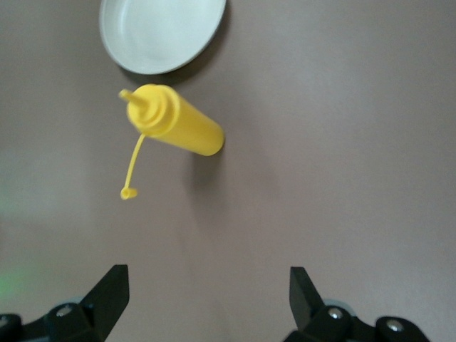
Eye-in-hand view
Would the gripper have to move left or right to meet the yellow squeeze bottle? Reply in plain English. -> The side of the gripper that the yellow squeeze bottle is on is the left.
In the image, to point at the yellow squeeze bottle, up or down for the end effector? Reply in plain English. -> To line up on the yellow squeeze bottle, the camera view shows the gripper should go up.
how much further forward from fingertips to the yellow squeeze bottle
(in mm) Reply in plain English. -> The forward distance from the fingertips along the approach axis to the yellow squeeze bottle is 80 millimetres.
